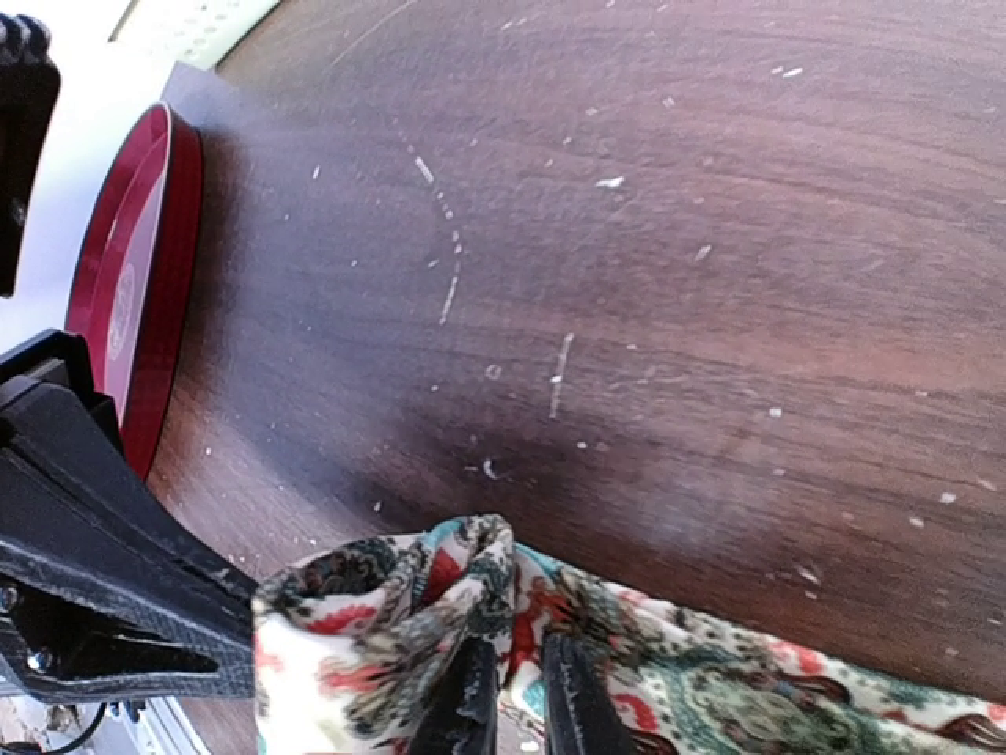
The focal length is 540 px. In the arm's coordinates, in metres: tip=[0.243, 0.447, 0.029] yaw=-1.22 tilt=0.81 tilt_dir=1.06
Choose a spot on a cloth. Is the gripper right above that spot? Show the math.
Cloth: pixel (362, 625)
Going straight down, the gripper lands at: (519, 661)
Offset right in the image: about -0.002 m
Offset up in the image: about 0.016 m
Image right, in the arm's axes = (cos(yaw), sin(yaw)) = (cos(-1.22), sin(-1.22)) = (0.344, -0.939)
Image up, in the arm's axes = (-sin(yaw), cos(yaw)) = (0.939, 0.344)
Move = offset right * image right + offset up * image up = -0.002 * (0.344, -0.939) + 0.016 * (0.939, 0.344) = (0.014, 0.007) m
Goal = tip + move = (0.243, 0.447) + (0.014, 0.007) = (0.257, 0.454) m
Length of the move = sqrt(0.014^2 + 0.007^2) = 0.016 m
Lined up (within 0.02 m)? 0.016 < 0.02, so yes
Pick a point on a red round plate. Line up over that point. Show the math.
Red round plate: pixel (134, 268)
Going straight down, the gripper lands at: (519, 661)
Offset right in the image: about -0.349 m
Offset up in the image: about 0.181 m
Image right, in the arm's axes = (cos(yaw), sin(yaw)) = (cos(-1.22), sin(-1.22)) = (0.344, -0.939)
Image up, in the arm's axes = (-sin(yaw), cos(yaw)) = (0.939, 0.344)
Move = offset right * image right + offset up * image up = -0.349 * (0.344, -0.939) + 0.181 * (0.939, 0.344) = (0.050, 0.390) m
Goal = tip + move = (0.243, 0.447) + (0.050, 0.390) = (0.293, 0.837) m
Length of the move = sqrt(0.050^2 + 0.390^2) = 0.393 m
Lined up before the move (within 0.02 m)? 0.393 >= 0.02, so no
